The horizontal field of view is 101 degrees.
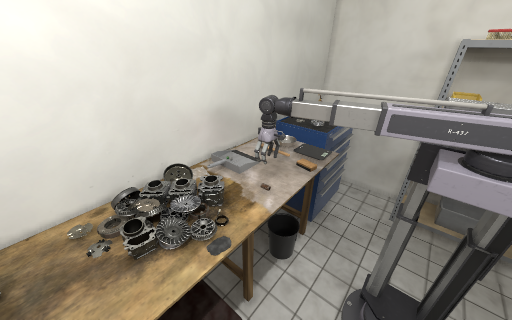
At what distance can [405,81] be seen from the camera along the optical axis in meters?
1.89

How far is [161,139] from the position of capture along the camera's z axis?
107.3 centimetres

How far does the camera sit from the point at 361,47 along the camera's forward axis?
2.01m

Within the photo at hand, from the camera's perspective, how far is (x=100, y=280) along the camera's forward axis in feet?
2.11

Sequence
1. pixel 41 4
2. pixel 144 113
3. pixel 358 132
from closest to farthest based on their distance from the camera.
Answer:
pixel 41 4
pixel 144 113
pixel 358 132

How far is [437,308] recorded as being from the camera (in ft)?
3.36

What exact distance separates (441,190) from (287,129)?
3.963 ft

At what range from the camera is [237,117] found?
1.45 m

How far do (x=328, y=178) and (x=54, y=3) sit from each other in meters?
1.84

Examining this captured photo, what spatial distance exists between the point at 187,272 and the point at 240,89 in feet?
3.61

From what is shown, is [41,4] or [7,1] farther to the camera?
[41,4]

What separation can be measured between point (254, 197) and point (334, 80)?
1839 mm

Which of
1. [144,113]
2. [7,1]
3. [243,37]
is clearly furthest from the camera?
[243,37]

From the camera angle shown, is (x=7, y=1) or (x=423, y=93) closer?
(x=7, y=1)

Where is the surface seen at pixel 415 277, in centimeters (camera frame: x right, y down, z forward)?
(113.9, 83.9, 150.9)

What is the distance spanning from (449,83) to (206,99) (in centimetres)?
161.0

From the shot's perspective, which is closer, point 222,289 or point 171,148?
point 171,148

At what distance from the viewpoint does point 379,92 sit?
6.711ft

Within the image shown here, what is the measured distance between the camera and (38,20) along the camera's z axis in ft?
2.11

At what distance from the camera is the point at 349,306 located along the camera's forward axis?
1.29 meters

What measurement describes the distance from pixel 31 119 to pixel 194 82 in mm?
652

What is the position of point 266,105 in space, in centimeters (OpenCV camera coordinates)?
(4.2, -21.8, 84.3)

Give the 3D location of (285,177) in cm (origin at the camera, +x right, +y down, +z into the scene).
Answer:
(16.4, 9.7, 117.1)
